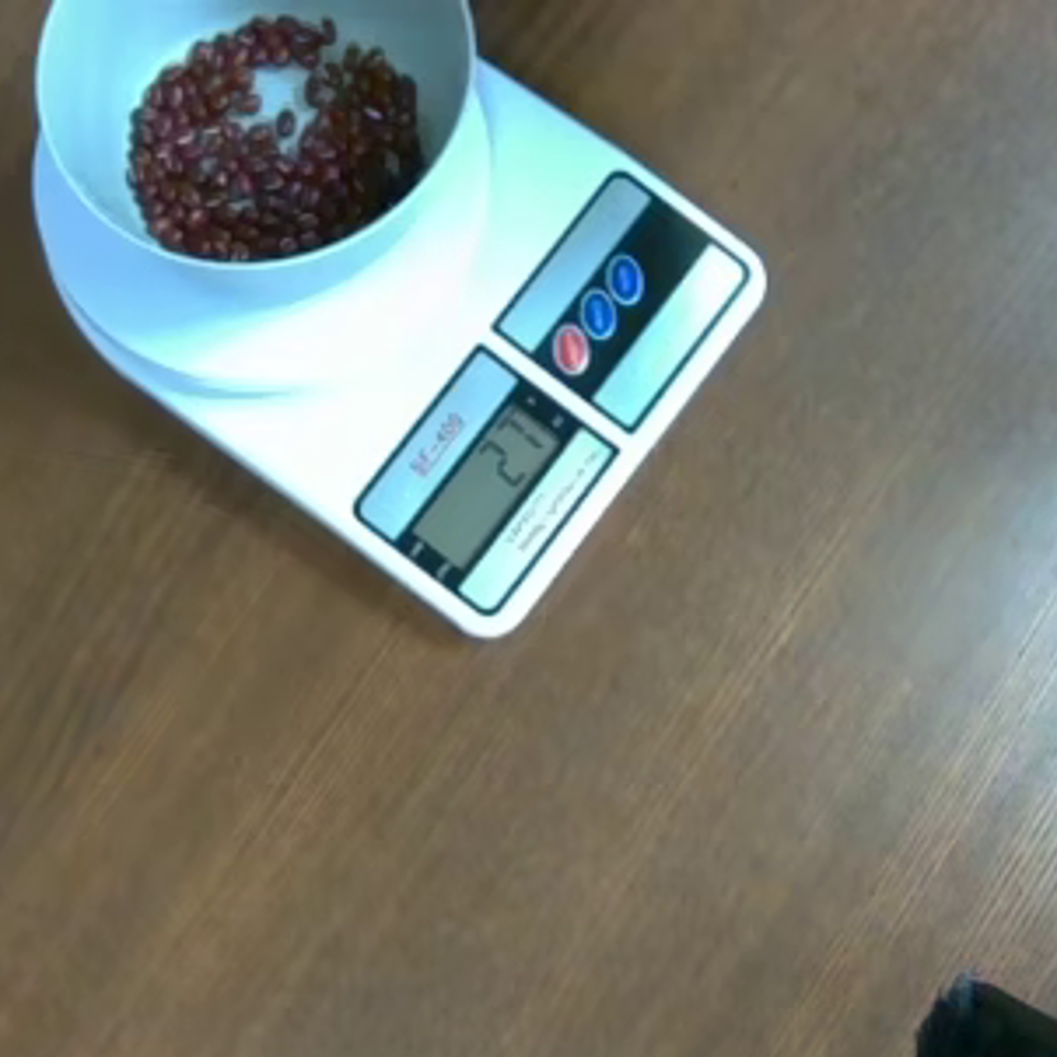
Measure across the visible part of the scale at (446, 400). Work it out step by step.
True span ≈ 15.4 cm
Opposite edges: (228, 454), (510, 79)
Apparent span = √((510 - 228)² + (454 - 79)²) = 469 px
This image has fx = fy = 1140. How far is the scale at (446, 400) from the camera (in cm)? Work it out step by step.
Distance = focal length · true span / apparent span = 1140 · 15.4 / 469 = 37.4 cm
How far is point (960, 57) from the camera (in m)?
0.39
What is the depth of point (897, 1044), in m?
0.34
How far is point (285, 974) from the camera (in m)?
0.35
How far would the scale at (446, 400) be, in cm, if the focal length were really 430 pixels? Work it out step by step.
Distance = focal length · true span / apparent span = 430 · 15.4 / 469 = 14.1 cm
